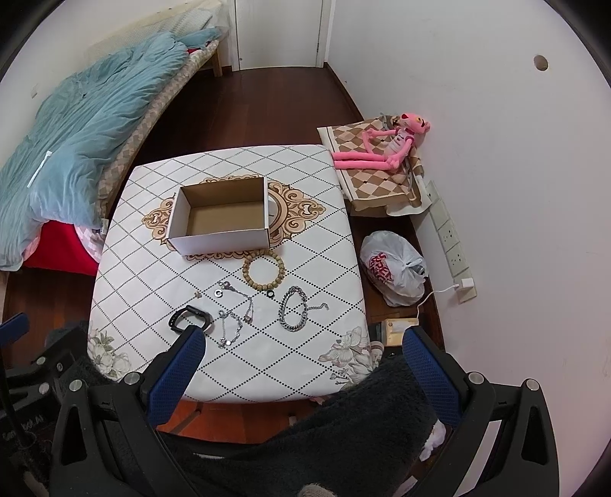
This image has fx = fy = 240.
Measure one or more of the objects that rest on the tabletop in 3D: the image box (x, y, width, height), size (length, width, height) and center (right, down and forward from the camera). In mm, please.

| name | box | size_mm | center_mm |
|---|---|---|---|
| white cardboard box | [168, 177, 102, 79] | [188, 140, 70] | [-163, -62, 424] |

